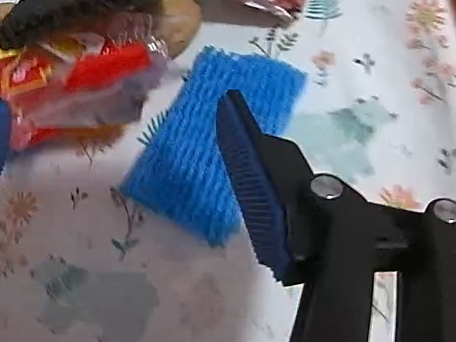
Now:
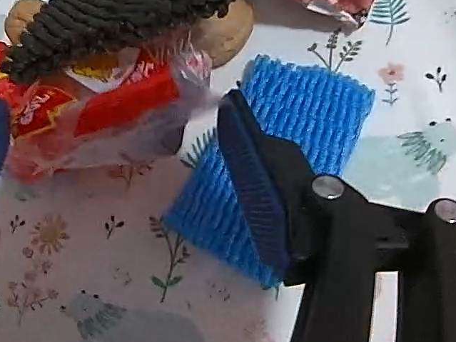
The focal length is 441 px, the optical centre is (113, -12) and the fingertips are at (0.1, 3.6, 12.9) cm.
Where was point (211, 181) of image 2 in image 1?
[162, 153]
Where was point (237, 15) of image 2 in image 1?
[185, 10]
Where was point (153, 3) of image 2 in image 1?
out of view
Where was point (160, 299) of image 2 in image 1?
[119, 260]
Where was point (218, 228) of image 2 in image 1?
[171, 195]
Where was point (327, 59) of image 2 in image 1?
[266, 49]
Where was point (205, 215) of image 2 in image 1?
[158, 184]
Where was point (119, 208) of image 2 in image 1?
[83, 182]
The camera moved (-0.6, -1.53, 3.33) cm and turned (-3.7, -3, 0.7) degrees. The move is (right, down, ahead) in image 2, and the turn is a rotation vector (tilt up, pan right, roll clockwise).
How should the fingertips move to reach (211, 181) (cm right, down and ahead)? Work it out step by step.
Same point in image 1: (162, 153)
Lens distortion: too large to triangulate
Depth ≈ 16.4 cm
Right of the camera ≈ 4.0 cm
Down from the camera ≈ 7.8 cm
From the fingertips = (right, down, depth) - fingertips = (4.0, 7.8, 16.4) - (0.1, 3.6, 12.9) = (3.9, 4.2, 3.5) cm
Between the fingers? no
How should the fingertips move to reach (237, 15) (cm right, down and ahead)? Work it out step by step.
Same point in image 1: (185, 10)
Lens distortion: small
With the camera's turn undone = (185, 10) rotated by (3.7, 3, -0.7) degrees = (209, -19)
Shift in y = -19 - 15 = -34 px
Pixels from centre = -19 - (-12) = -7 px
Depth = (focal length * move down - pixels from centre * move ahead) / shift = (441 * (-1.53) - (-7) * 3.33) / (-34) = (-674.73 - (-23.31)) / (-34) = -651.42 / (-34) = 19.2 cm
Right of the camera ≈ 5.6 cm
Down from the camera ≈ 1.2 cm
From the fingertips = (right, down, depth) - fingertips = (5.6, 1.2, 19.2) - (0.1, 3.6, 12.9) = (5.5, -2.4, 6.3) cm
Between the fingers? no
